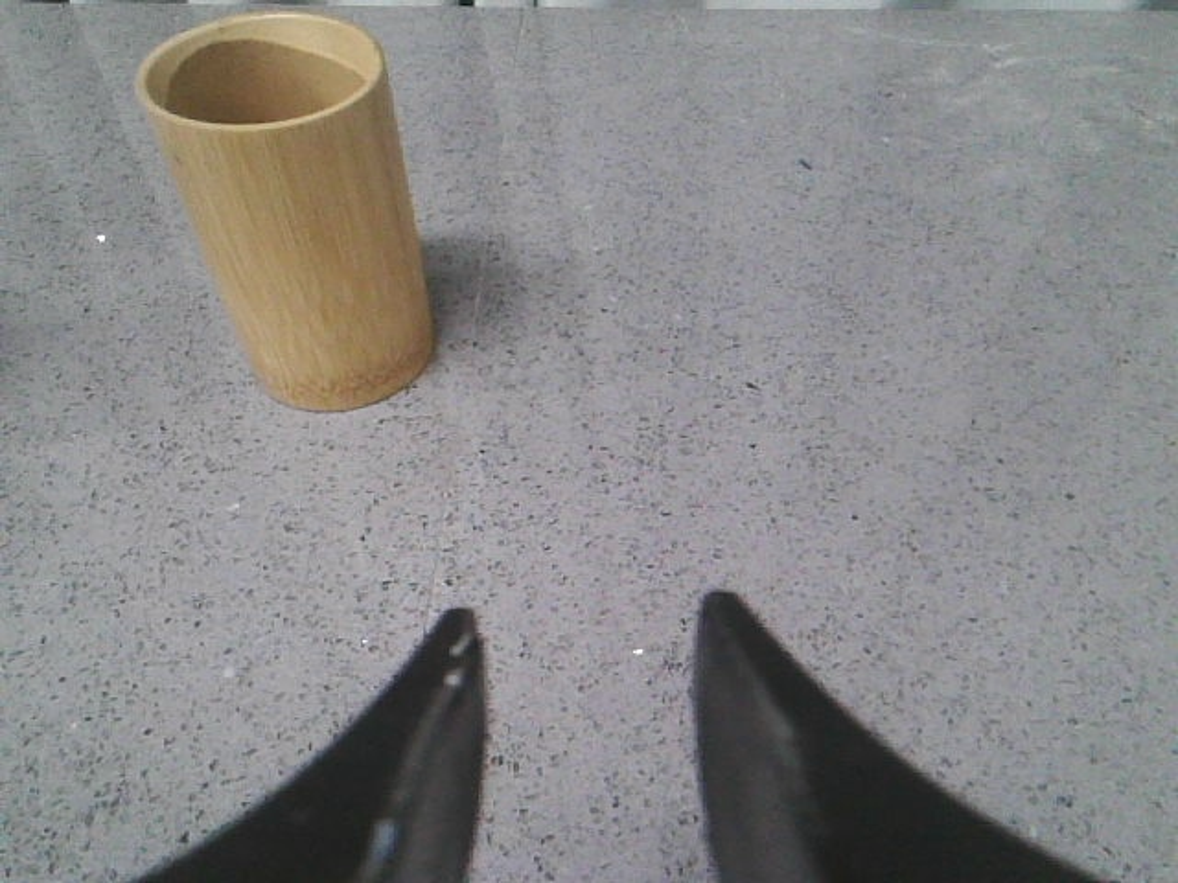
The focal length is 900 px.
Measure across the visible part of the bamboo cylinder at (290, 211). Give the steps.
Real size ≈ 7.4 cm
Endpoints: (203, 248), (404, 165)
Apparent size = √((404 - 203)² + (248 - 165)²) = 217 px
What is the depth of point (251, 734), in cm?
28.2
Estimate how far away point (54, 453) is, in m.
0.359
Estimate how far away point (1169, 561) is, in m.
0.323
